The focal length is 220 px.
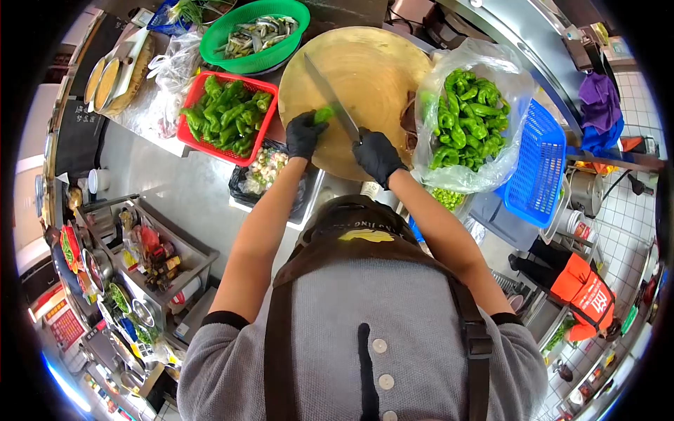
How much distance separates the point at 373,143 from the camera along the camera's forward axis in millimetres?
369

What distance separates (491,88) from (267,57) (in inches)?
24.68

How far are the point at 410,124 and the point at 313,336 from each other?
497 mm

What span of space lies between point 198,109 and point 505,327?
807mm

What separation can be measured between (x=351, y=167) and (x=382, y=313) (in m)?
0.386

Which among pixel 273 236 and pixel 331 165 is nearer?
pixel 273 236

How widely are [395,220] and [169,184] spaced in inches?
71.66

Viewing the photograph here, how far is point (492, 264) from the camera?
172.6 cm

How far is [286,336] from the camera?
0.528ft

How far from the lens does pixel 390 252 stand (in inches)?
9.89

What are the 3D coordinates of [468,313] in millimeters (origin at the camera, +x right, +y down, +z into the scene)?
(120, 95, 167)

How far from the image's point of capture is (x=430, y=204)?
1.129ft

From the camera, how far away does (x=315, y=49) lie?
0.442 m

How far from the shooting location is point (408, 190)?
356 mm

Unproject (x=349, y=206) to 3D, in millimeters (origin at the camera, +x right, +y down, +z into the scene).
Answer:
(16, -22, 523)

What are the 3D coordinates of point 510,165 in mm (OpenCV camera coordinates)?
(391, -118, 384)

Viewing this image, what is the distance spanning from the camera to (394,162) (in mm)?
376

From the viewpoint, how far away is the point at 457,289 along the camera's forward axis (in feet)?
0.647

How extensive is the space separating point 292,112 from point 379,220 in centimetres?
33.1
